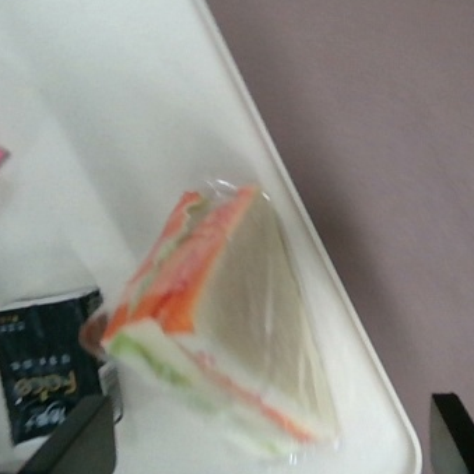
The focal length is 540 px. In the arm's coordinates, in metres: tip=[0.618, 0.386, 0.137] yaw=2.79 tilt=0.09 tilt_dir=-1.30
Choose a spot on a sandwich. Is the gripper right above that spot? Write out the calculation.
Sandwich: at (224, 323)
Spot straight below the gripper: (308, 298)
Gap right in the picture ≈ -0.025 m
Gap up in the picture ≈ 0.011 m (measured parallel to the ground, though from here the point appears below the landing spot)
Picture right, in the arm's axes = (cos(yaw), sin(yaw)) = (cos(2.79), sin(2.79)) = (-0.939, 0.344)
Picture up, in the arm's axes = (-sin(yaw), cos(yaw)) = (-0.344, -0.939)
Move = gap right * picture right + gap up * picture up = -0.025 * (-0.939, 0.344) + 0.011 * (-0.344, -0.939) = (0.020, -0.019) m
Goal = tip + move = (0.618, 0.386) + (0.020, -0.019) = (0.638, 0.367) m
Length of the move = sqrt(0.020^2 + (-0.019)^2) = 0.028 m
Lined up (within 0.02 m)? 0.028 >= 0.02, so no
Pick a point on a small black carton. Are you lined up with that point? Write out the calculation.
Small black carton: at (44, 362)
Spot straight below the gripper: (308, 298)
Gap right in the picture ≈ -0.133 m
Gap up in the picture ≈ -0.025 m
Picture right, in the arm's axes = (cos(yaw), sin(yaw)) = (cos(2.79), sin(2.79)) = (-0.939, 0.344)
Picture up, in the arm's axes = (-sin(yaw), cos(yaw)) = (-0.344, -0.939)
Move = gap right * picture right + gap up * picture up = -0.133 * (-0.939, 0.344) + (-0.025) * (-0.344, -0.939) = (0.133, -0.022) m
Goal = tip + move = (0.618, 0.386) + (0.133, -0.022) = (0.751, 0.364) m
Length of the move = sqrt(0.133^2 + (-0.022)^2) = 0.135 m
Lined up (within 0.02 m)? 0.135 >= 0.02, so no
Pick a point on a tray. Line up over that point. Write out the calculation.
Tray: at (38, 48)
Spot straight below the gripper: (308, 298)
Gap right in the picture ≈ -0.144 m
Gap up in the picture ≈ 0.140 m
Picture right, in the arm's axes = (cos(yaw), sin(yaw)) = (cos(2.79), sin(2.79)) = (-0.939, 0.344)
Picture up, in the arm's axes = (-sin(yaw), cos(yaw)) = (-0.344, -0.939)
Move = gap right * picture right + gap up * picture up = -0.144 * (-0.939, 0.344) + 0.140 * (-0.344, -0.939) = (0.087, -0.181) m
Goal = tip + move = (0.618, 0.386) + (0.087, -0.181) = (0.705, 0.205) m
Length of the move = sqrt(0.087^2 + (-0.181)^2) = 0.201 m
Already lined up (within 0.02 m)? 0.201 >= 0.02, so no
